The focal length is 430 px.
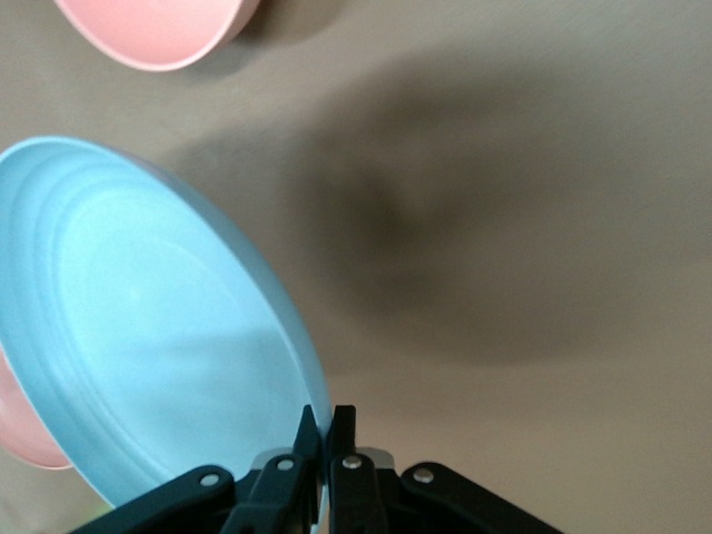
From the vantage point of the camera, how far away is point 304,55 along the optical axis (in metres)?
0.253

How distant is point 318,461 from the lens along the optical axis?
0.430 ft

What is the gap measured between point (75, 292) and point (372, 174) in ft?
0.566

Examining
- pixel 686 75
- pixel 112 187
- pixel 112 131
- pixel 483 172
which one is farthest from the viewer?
pixel 112 131

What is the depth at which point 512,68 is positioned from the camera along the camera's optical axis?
22.0 centimetres

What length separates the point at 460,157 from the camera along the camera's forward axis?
0.249 meters

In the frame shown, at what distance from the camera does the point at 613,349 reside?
0.270m

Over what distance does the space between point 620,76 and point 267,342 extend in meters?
0.205

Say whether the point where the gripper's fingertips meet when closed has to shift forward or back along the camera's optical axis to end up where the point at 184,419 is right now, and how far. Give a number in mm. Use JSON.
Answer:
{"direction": "forward", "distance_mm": 28}

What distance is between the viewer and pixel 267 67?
264 millimetres

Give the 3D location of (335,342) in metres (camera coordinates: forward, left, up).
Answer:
(0.348, 0.019, -0.059)

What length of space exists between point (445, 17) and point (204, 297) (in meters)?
0.183

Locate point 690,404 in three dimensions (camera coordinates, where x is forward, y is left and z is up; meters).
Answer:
(0.269, -0.209, -0.086)

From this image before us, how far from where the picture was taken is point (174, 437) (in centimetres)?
19.7

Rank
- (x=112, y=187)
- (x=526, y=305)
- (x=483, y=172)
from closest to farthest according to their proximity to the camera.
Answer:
1. (x=112, y=187)
2. (x=483, y=172)
3. (x=526, y=305)

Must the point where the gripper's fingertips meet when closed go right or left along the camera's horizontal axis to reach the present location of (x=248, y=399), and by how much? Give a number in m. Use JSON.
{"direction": "left", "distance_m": 0.034}

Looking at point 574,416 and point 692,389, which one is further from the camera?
point 574,416

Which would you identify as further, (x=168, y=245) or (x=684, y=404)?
(x=684, y=404)

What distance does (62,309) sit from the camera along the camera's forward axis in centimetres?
18.8

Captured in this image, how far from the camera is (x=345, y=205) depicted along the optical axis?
289 millimetres

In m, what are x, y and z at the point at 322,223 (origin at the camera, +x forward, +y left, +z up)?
(0.301, 0.026, 0.032)

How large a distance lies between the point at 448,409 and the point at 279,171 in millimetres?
223

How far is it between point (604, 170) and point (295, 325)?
189 mm

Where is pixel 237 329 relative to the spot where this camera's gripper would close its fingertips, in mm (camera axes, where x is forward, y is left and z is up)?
(-4, 34, 37)

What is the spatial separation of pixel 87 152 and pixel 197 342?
7.8 cm

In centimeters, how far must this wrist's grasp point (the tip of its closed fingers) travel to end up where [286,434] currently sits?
2.2

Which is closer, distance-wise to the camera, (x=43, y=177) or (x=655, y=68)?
(x=43, y=177)
